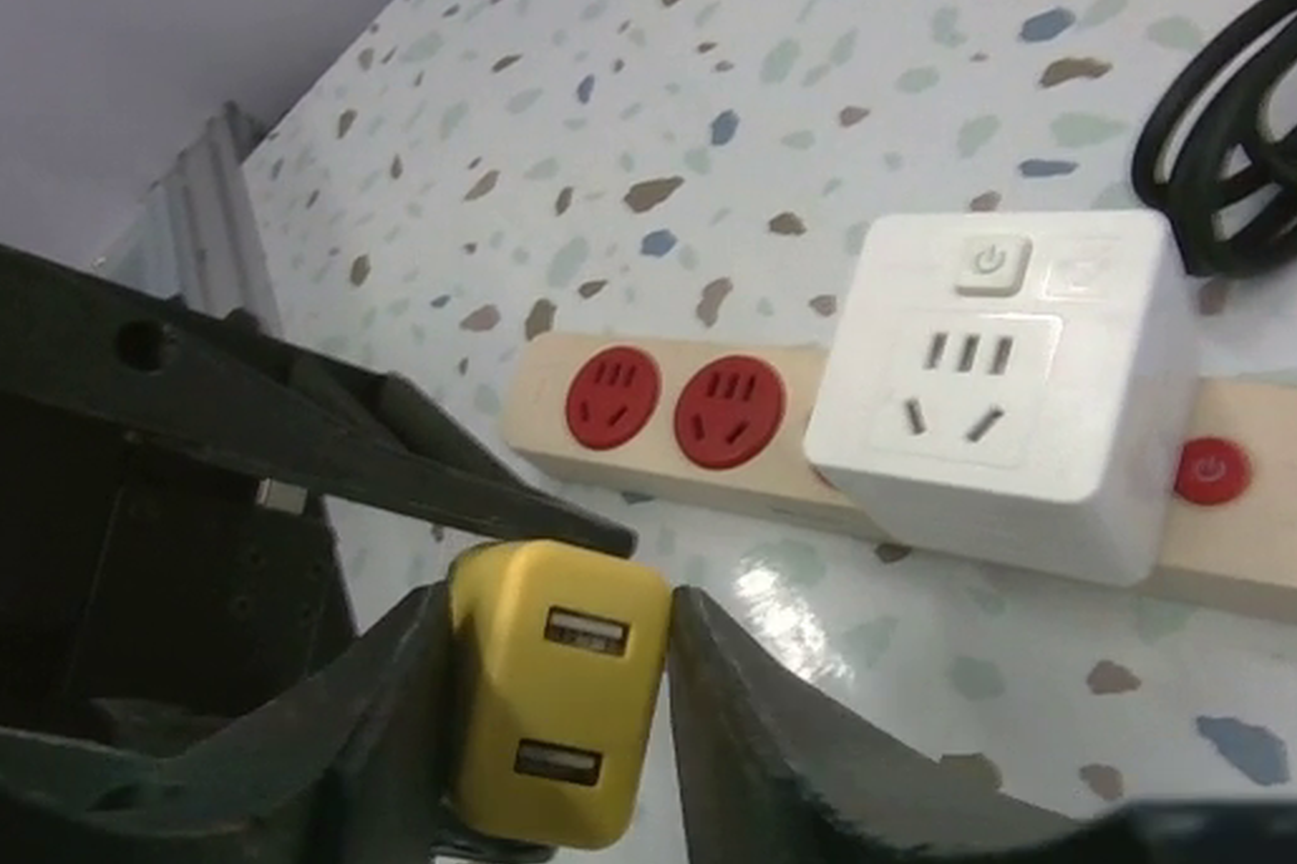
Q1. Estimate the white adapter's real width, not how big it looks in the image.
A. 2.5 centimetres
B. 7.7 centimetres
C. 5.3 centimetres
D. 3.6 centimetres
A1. B. 7.7 centimetres

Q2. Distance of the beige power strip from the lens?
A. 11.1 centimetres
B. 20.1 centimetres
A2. B. 20.1 centimetres

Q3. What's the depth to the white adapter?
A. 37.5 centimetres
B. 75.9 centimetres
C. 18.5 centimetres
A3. C. 18.5 centimetres

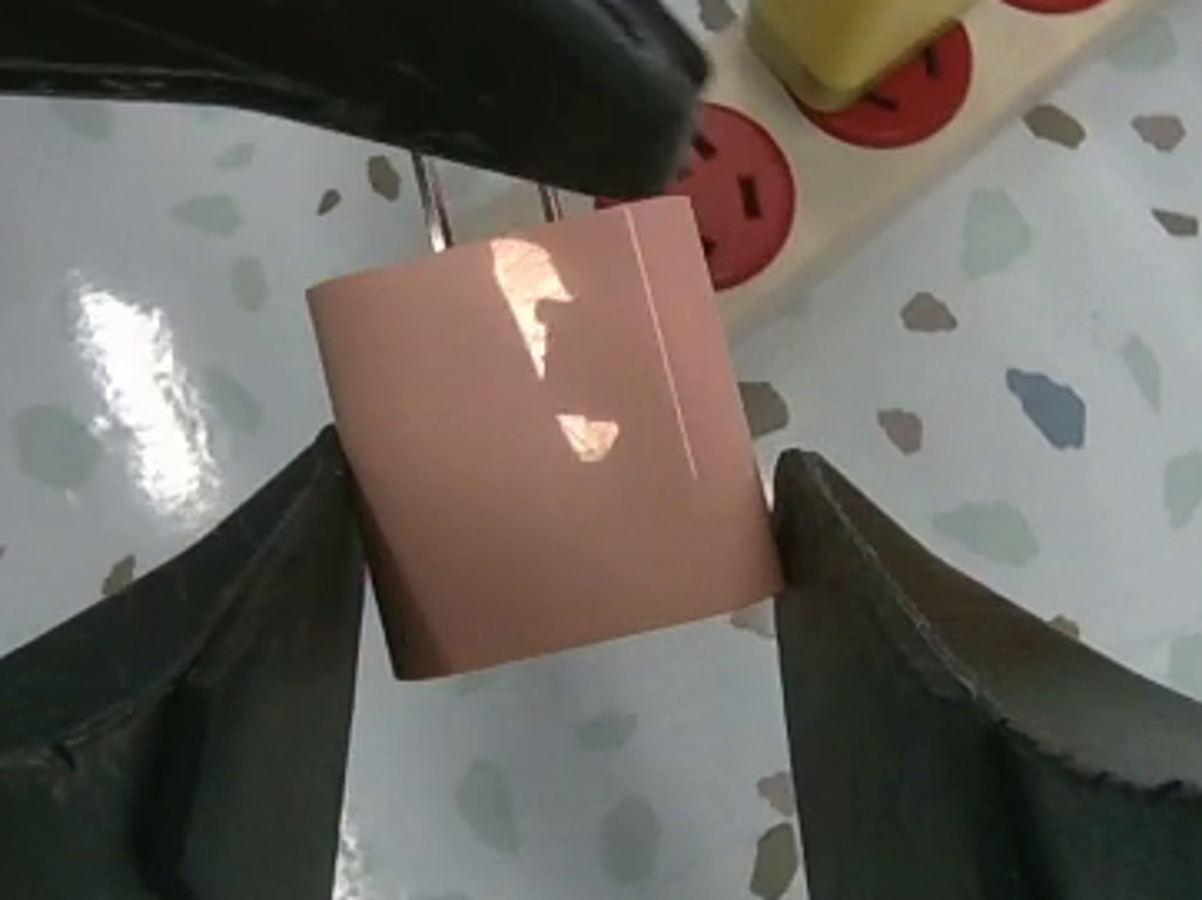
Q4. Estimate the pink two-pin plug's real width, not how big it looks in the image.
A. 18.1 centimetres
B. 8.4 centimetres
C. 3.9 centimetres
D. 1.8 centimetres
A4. C. 3.9 centimetres

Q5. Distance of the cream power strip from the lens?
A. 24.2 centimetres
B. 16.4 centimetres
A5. A. 24.2 centimetres

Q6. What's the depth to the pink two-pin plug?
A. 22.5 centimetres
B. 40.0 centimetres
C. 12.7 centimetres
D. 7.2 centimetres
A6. C. 12.7 centimetres

